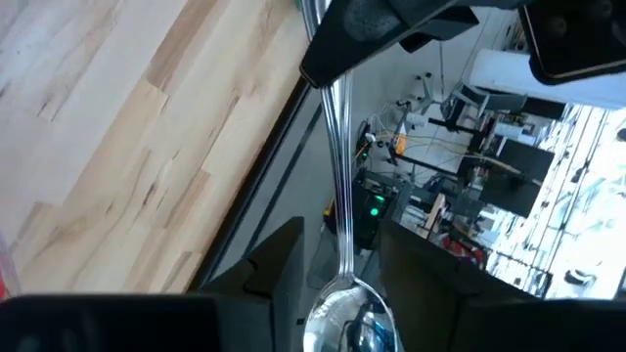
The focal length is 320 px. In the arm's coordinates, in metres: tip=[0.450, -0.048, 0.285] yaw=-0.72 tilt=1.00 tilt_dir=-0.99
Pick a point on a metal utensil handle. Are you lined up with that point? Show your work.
Metal utensil handle: pixel (335, 93)
Going straight down, the gripper lands at: (10, 83)
Offset right in the picture ~ 0.024 m
Offset up in the picture ~ 0.037 m, ignoring height (the point only appears below the landing spot because of the viewpoint)
Picture right, in the arm's axes = (cos(yaw), sin(yaw)) = (cos(-0.72), sin(-0.72)) = (0.752, -0.659)
Picture up, in the arm's axes = (-sin(yaw), cos(yaw)) = (0.659, 0.752)
Move = offset right * picture right + offset up * picture up = 0.024 * (0.752, -0.659) + 0.037 * (0.659, 0.752) = (0.042, 0.012) m
Target = tip + move = (0.450, -0.048) + (0.042, 0.012) = (0.492, -0.036) m
Length of the move = sqrt(0.042**2 + 0.012**2) = 0.044 m
Lined up (within 0.02 m)? 0.044 >= 0.02, so no
